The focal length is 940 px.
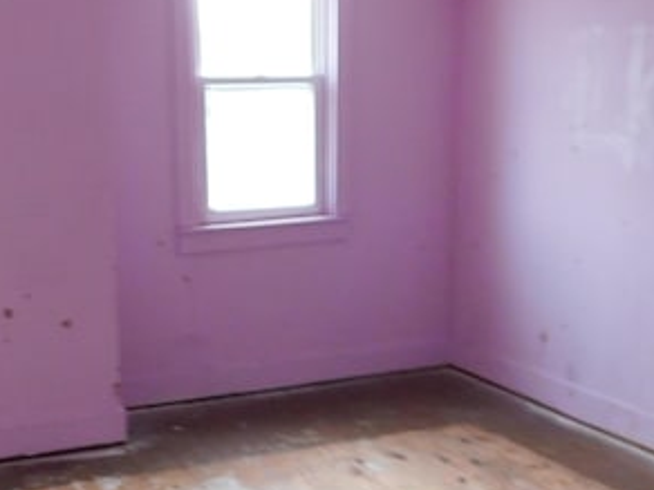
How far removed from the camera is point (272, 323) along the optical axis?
183 inches

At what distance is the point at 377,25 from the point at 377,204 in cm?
87

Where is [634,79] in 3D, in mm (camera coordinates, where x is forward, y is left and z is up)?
(3955, -1205, 642)

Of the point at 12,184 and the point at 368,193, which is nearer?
the point at 12,184

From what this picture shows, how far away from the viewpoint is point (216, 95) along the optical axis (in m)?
4.45

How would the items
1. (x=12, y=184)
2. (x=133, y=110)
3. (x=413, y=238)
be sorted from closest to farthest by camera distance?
(x=12, y=184) < (x=133, y=110) < (x=413, y=238)

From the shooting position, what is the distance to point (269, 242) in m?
4.60

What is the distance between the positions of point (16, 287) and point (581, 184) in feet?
8.04

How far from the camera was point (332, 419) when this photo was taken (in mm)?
4263

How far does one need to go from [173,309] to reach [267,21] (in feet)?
4.73

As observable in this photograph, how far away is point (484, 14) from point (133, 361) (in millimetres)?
2391

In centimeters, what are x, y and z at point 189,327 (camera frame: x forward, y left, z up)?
(445, 66, -40)

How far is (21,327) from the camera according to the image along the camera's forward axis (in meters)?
3.66

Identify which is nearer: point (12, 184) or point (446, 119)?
point (12, 184)

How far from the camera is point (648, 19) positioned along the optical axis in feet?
12.7

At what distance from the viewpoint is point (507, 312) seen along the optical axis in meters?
4.75

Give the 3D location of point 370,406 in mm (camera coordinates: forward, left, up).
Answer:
(4467, -206, -771)

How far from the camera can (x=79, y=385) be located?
3.80m

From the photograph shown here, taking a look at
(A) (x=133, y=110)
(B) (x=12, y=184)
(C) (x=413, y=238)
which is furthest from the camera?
(C) (x=413, y=238)

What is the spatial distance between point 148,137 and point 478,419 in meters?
1.97

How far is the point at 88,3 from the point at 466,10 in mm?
2064

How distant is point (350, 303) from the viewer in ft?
16.0
